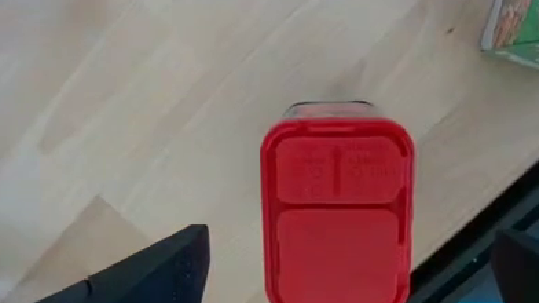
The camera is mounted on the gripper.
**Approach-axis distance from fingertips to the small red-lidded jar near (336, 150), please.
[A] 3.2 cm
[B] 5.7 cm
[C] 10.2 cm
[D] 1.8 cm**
[A]

